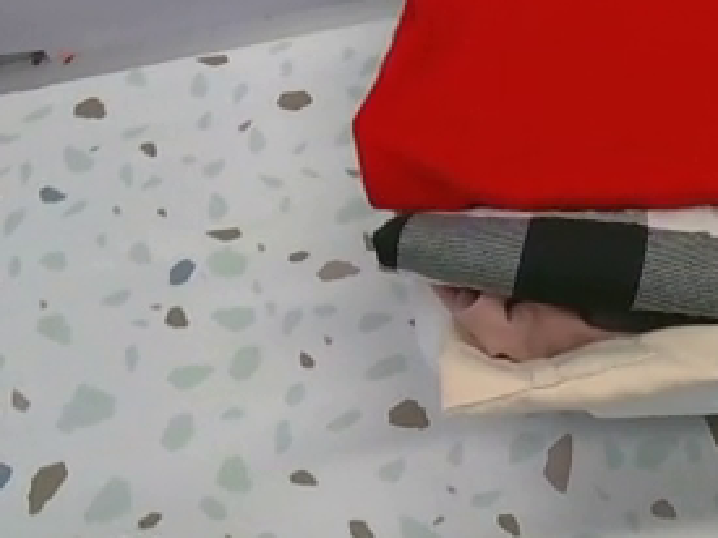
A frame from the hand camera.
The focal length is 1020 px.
> What's nearer the camera in this picture, the surface at x=484, y=500 or the surface at x=197, y=171?
A. the surface at x=484, y=500 B. the surface at x=197, y=171
A
> Pick the farther one: the surface at x=233, y=61 or the surface at x=481, y=108.
A. the surface at x=233, y=61 B. the surface at x=481, y=108
A
> What's the distance from my viewpoint to the surface at x=544, y=82?
A. 63.3 in B. 128.8 in C. 15.3 in D. 31.1 in
C
> Could you check which is nearer to the camera, the surface at x=9, y=254 or the surface at x=646, y=479?
A. the surface at x=646, y=479 B. the surface at x=9, y=254
A
> Kindly provide the distance between the surface at x=481, y=108 and the surface at x=646, y=479.
A. 4.6 in B. 10.7 in C. 16.2 in D. 7.0 in
D
> Between the surface at x=484, y=500 and the surface at x=197, y=171, how far is it?
A. 9.6 in B. 15.6 in
A
> Report the point-to-point distance between the surface at x=544, y=82 and the surface at x=233, y=61.
A. 10.4 in B. 3.2 in C. 5.8 in D. 18.7 in
A
